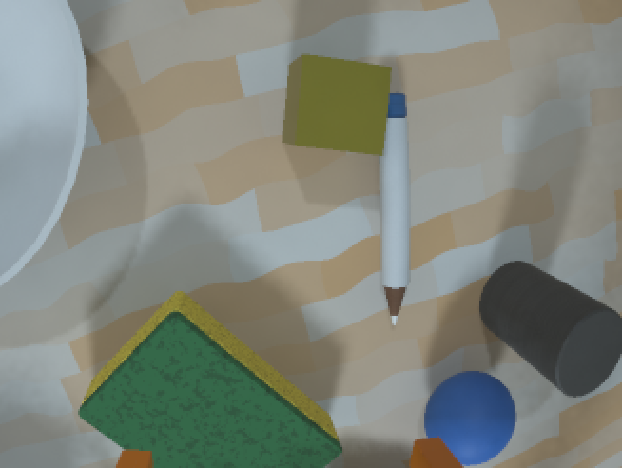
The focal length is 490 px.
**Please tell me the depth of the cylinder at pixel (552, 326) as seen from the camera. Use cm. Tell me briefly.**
About 18.7 centimeters.

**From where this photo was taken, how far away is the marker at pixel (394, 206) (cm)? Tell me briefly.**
It's 21.1 centimeters away.

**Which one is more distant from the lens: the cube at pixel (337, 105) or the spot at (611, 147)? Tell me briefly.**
The spot at (611, 147) is more distant.

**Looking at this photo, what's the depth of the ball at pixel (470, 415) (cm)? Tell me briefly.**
The depth is 21.2 centimeters.

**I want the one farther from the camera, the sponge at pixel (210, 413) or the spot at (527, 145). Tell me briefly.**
The spot at (527, 145) is the farther one.

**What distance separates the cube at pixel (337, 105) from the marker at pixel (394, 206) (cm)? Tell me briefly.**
Close to 5.6 centimeters.

